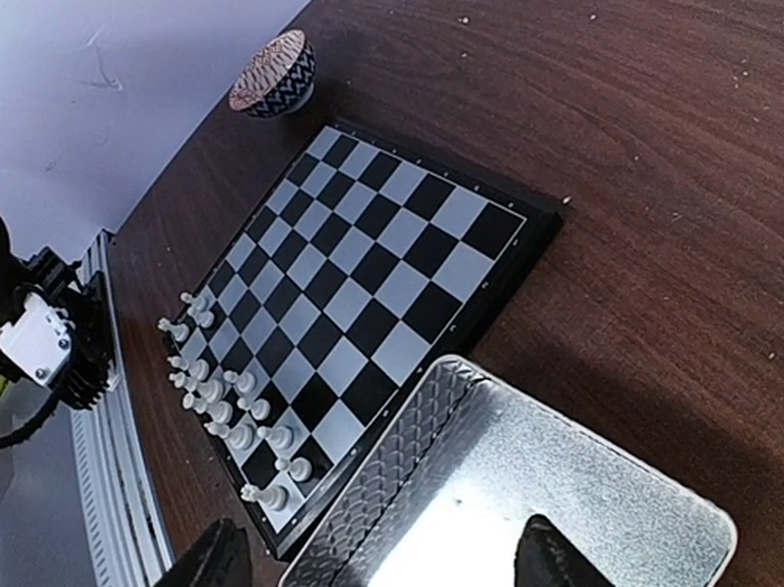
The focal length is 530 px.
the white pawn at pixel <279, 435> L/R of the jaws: left
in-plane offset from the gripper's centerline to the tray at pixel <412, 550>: right: 1in, then down: 7in
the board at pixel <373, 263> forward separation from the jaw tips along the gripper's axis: 11in
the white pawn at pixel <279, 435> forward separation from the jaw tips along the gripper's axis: 8in
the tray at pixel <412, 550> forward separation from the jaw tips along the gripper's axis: 5in
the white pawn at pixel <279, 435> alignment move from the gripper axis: left: 2in, then down: 6in
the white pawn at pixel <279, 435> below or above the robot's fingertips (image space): above
